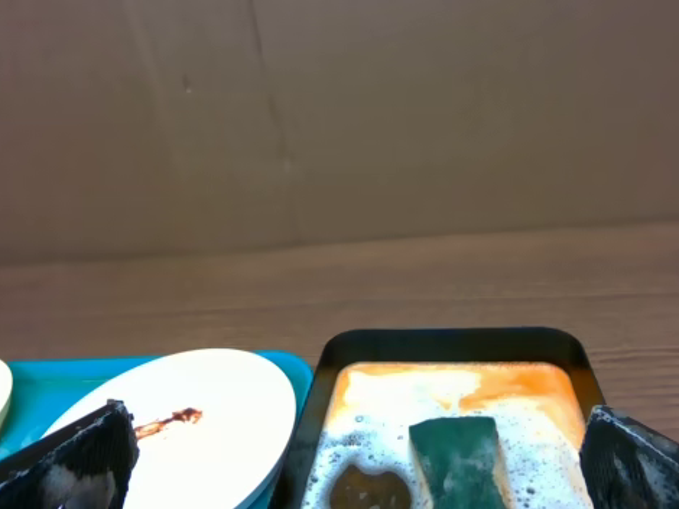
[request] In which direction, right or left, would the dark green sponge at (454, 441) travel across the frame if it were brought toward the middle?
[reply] left
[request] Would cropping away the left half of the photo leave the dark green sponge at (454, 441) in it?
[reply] yes
